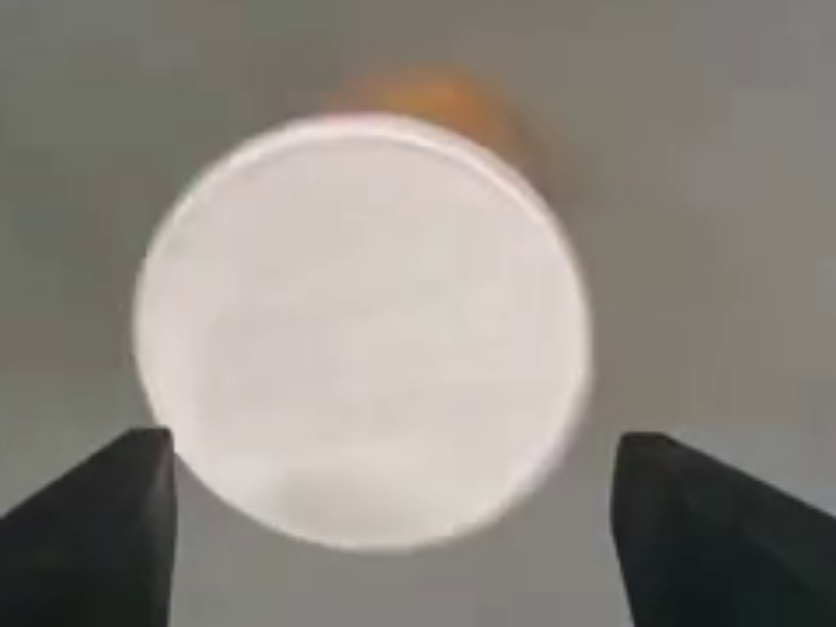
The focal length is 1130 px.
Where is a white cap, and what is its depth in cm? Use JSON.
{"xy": [360, 318], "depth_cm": 10.7}
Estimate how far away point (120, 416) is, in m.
0.189
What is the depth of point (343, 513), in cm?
11.1
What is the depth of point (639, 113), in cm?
16.0
